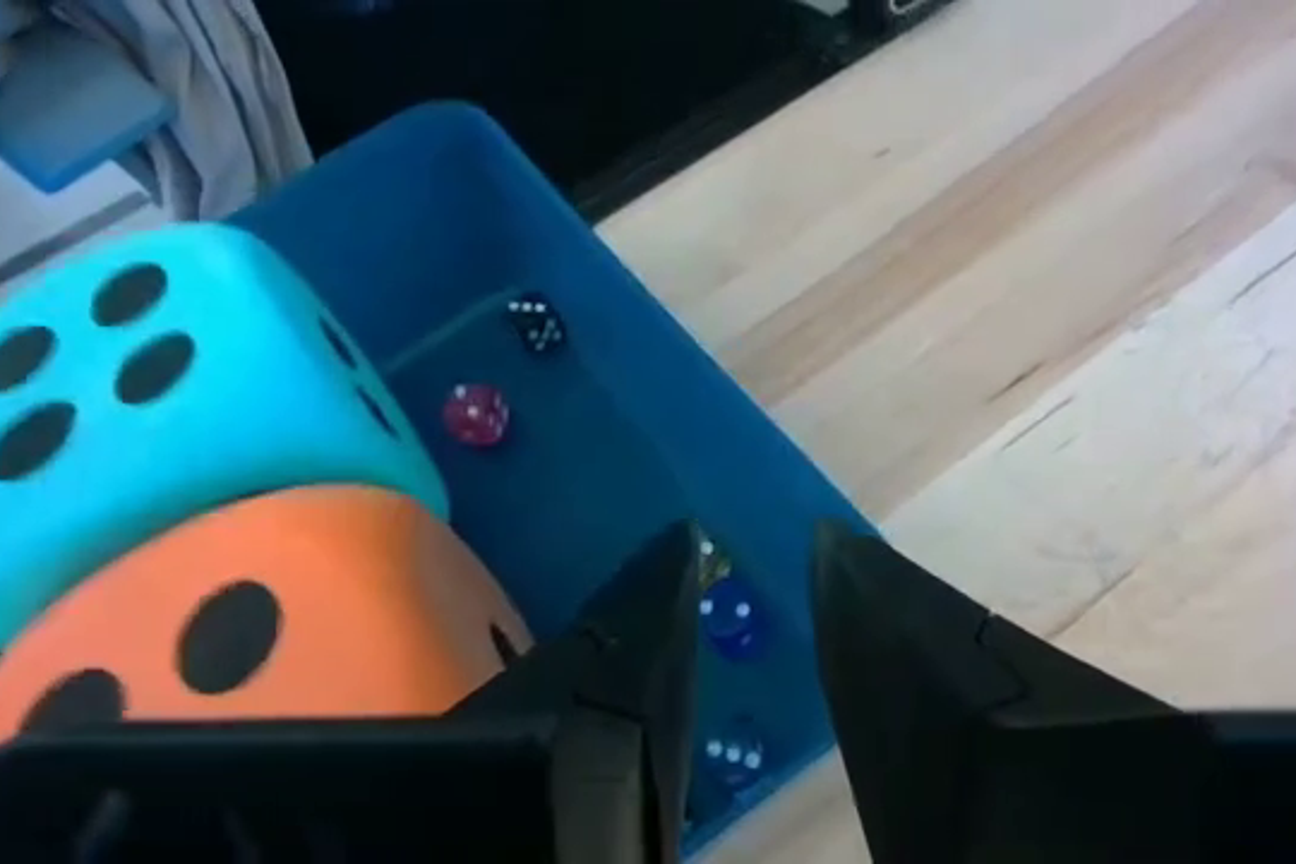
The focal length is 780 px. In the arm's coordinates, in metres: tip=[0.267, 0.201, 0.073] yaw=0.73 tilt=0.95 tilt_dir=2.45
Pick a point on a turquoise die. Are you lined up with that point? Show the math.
Turquoise die: at (147, 409)
Spot straight below the gripper: (815, 705)
Offset right in the image ≈ -0.113 m
Offset up in the image ≈ 0.037 m
Image right, in the arm's axes = (cos(yaw), sin(yaw)) = (cos(0.73), sin(0.73)) = (0.745, 0.667)
Image up, in the arm's axes = (-sin(yaw), cos(yaw)) = (-0.667, 0.745)
Move = offset right × image right + offset up × image up = -0.113 × (0.745, 0.667) + 0.037 × (-0.667, 0.745) = (-0.109, -0.048) m
Goal = tip + move = (0.267, 0.201) + (-0.109, -0.048) = (0.158, 0.153) m
Distance to move = √((-0.109)² + (-0.048)²) = 0.119 m
Lined up (within 0.02 m)? 0.119 ≥ 0.02, so no
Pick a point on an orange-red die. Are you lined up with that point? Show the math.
Orange-red die: at (243, 649)
Spot straight below the gripper: (815, 705)
Offset right in the image ≈ -0.079 m
Offset up in the image ≈ -0.009 m (measured parallel to the ground, though from here the point appears above the landing spot)
Image right, in the arm's axes = (cos(yaw), sin(yaw)) = (cos(0.73), sin(0.73)) = (0.745, 0.667)
Image up, in the arm's axes = (-sin(yaw), cos(yaw)) = (-0.667, 0.745)
Move = offset right × image right + offset up × image up = -0.079 × (0.745, 0.667) + (-0.009) × (-0.667, 0.745) = (-0.053, -0.059) m
Goal = tip + move = (0.267, 0.201) + (-0.053, -0.059) = (0.214, 0.142) m
Distance to move = √((-0.053)² + (-0.059)²) = 0.079 m
Lined up (within 0.02 m)? 0.079 ≥ 0.02, so no
